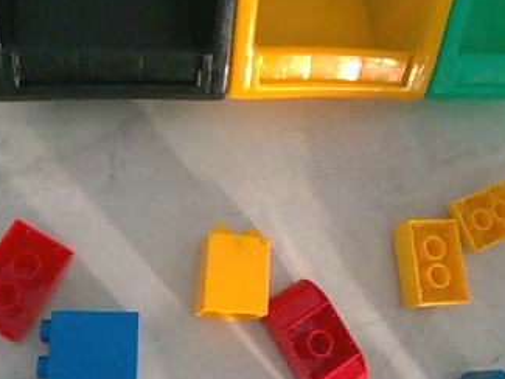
(1) Suppose a bug flipped the camera feed horizontally. Would the yellow lego @ (428, 246) then show up to the left or right of the red lego @ (6, 295)?
Solution: Left.
(2) Ignoring the half of the frame that the yellow lego @ (428, 246) is missing from, which half remains to look at, right or left?
Solution: Right.
